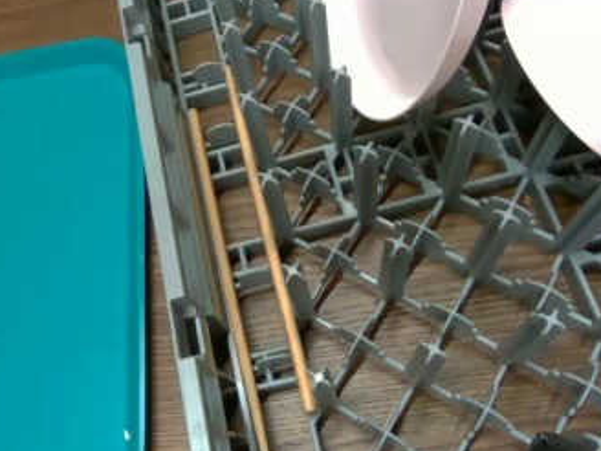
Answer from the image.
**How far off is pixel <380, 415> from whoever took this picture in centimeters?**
around 34.7 cm

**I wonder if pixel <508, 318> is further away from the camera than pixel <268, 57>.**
no

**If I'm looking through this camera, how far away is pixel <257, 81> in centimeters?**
around 45.0 cm

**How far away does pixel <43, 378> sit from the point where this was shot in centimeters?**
around 37.6 cm

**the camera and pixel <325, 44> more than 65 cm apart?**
no

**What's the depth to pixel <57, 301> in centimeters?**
around 39.6 cm

